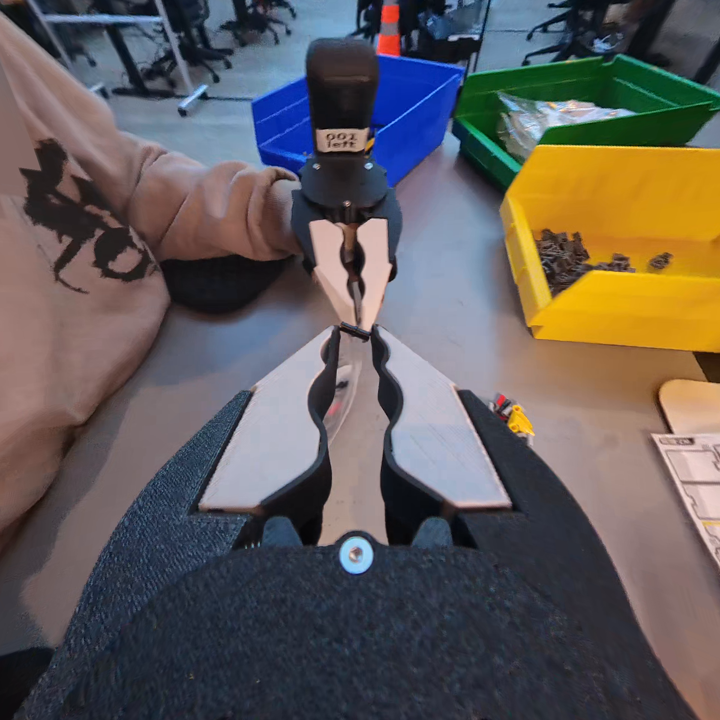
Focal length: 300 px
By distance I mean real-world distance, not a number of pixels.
Distance (the spot at pixel (102, 3), the spot at pixel (214, 90)): 89.9 centimetres.
the spot at pixel (193, 306) observed depth: 34.5 centimetres.
the spot at pixel (202, 278) camera depth: 35.1 centimetres.
camera depth of the spot at pixel (102, 3): 238.4 centimetres.
estimated 3D distance, the spot at pixel (273, 323) to the spot at pixel (200, 389): 10.2 centimetres.
distance the spot at pixel (252, 7) to the spot at pixel (202, 278): 551.0 centimetres.
distance from camera to the spot at pixel (200, 389): 29.8 centimetres.
the spot at pixel (252, 7)/the spot at pixel (273, 323) closer to camera: The spot at pixel (273, 323).
